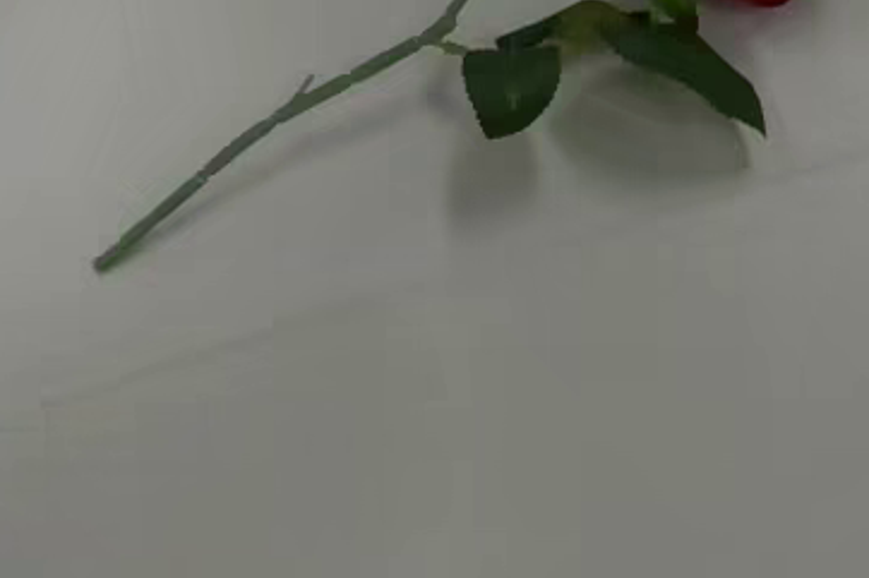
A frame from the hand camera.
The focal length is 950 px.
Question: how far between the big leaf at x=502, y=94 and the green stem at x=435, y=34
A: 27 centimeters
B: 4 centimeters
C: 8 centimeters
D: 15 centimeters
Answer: C: 8 centimeters

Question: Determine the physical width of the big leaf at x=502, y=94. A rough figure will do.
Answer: 3 centimeters

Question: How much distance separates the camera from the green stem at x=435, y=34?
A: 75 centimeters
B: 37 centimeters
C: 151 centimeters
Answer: B: 37 centimeters

